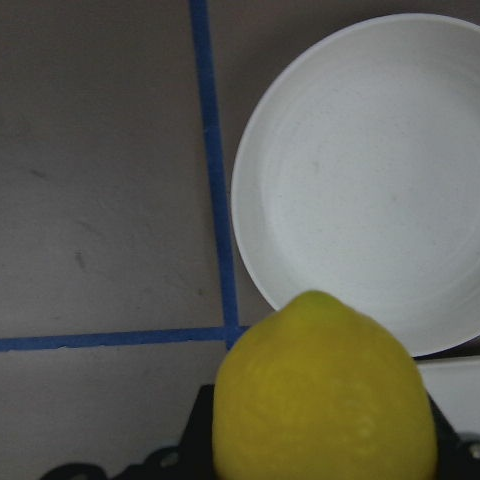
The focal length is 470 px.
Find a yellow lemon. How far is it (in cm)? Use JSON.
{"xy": [321, 395], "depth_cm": 11.4}
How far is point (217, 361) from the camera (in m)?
0.32
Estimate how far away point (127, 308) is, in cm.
31.1
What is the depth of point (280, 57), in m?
0.27
